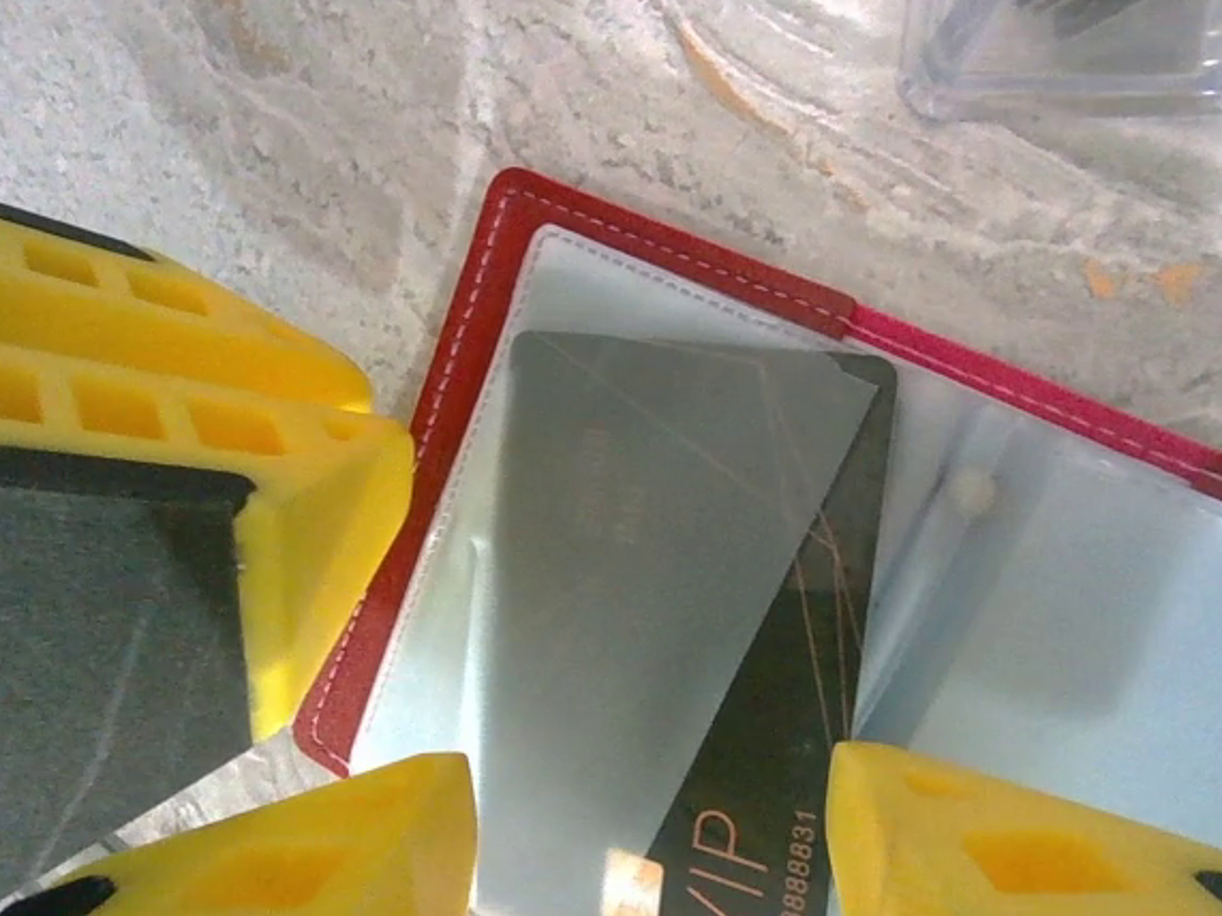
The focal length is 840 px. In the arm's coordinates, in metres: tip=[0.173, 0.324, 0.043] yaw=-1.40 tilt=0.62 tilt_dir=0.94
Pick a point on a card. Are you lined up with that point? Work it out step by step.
Card: at (758, 816)
Spot straight below the gripper: (734, 723)
Offset right in the image ≈ 0.003 m
Offset up in the image ≈ -0.013 m
Image right, in the arm's axes = (cos(yaw), sin(yaw)) = (cos(-1.40), sin(-1.40)) = (0.170, -0.985)
Image up, in the arm's axes = (-sin(yaw), cos(yaw)) = (0.985, 0.170)
Move = offset right · image right + offset up · image up = 0.003 · (0.170, -0.985) + (-0.013) · (0.985, 0.170) = (-0.012, -0.005) m
New position = tip + move = (0.173, 0.324) + (-0.012, -0.005) = (0.161, 0.319) m
Distance to move = √((-0.012)² + (-0.005)²) = 0.013 m
Lined up (within 0.02 m)? 0.013 < 0.02, so yes
